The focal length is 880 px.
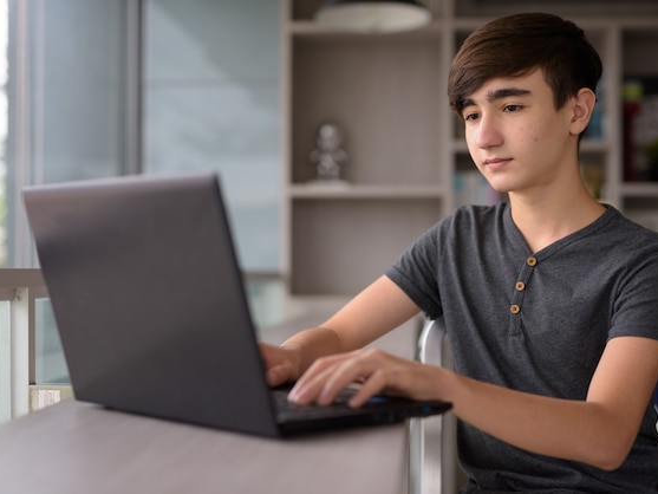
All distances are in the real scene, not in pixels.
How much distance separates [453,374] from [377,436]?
0.11 meters

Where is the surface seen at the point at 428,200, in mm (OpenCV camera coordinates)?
(429, -202, 3814)

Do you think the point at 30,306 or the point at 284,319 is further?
the point at 284,319

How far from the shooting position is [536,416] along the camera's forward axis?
906 millimetres

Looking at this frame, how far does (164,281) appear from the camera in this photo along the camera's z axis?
79cm

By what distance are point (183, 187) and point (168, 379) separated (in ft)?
0.71

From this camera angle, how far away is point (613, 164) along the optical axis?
353cm

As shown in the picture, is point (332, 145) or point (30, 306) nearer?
point (30, 306)

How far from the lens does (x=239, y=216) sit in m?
3.86

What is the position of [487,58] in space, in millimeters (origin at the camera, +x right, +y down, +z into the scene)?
(224, -267, 1249)

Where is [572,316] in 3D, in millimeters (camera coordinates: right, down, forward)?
(341, 97, 1234)

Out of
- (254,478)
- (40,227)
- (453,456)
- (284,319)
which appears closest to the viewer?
(254,478)

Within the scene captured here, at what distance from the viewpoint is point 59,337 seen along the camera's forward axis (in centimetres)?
97

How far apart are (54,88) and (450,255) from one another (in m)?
1.86

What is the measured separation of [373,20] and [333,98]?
0.84m

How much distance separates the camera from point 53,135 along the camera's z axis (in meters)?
2.81

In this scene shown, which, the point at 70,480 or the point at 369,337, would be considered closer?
the point at 70,480

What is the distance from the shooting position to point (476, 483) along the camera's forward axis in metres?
1.28

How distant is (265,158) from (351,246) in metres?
0.54

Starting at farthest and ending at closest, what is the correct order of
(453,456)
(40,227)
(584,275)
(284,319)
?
(284,319) → (453,456) → (584,275) → (40,227)

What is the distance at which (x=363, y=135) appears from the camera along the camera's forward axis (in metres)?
3.87

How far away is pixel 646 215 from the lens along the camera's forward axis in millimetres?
3680

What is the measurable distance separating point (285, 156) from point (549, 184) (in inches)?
94.4
